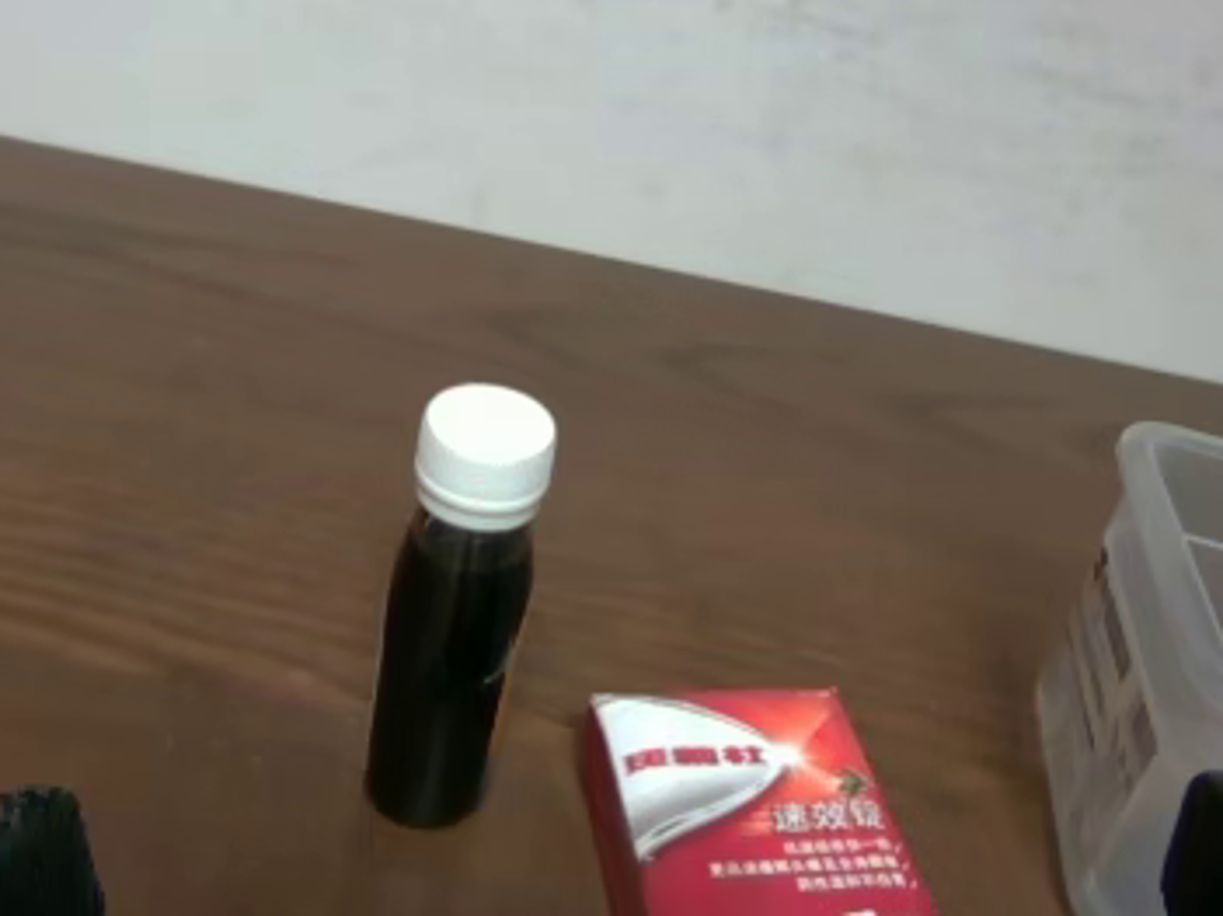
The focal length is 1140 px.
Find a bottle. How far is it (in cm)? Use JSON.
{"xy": [461, 590], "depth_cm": 25.0}
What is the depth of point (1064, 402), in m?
0.570
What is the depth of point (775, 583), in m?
0.407
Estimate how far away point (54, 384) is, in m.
0.414
